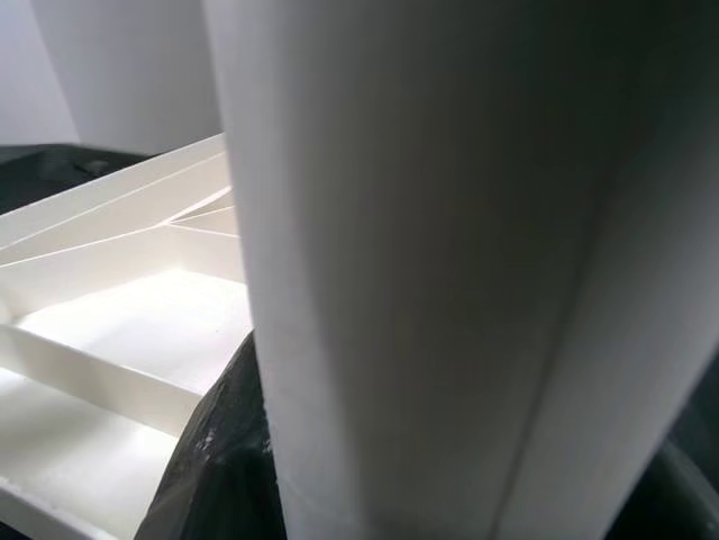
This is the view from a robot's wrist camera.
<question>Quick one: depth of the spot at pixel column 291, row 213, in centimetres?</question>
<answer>5.2 centimetres</answer>
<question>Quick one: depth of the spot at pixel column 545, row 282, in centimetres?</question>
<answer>4.8 centimetres</answer>
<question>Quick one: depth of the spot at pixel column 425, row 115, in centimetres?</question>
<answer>4.2 centimetres</answer>
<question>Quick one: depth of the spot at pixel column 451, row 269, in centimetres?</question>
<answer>4.7 centimetres</answer>
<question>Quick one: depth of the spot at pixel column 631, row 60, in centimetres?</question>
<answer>3.9 centimetres</answer>
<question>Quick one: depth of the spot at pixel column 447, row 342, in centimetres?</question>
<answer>5.1 centimetres</answer>
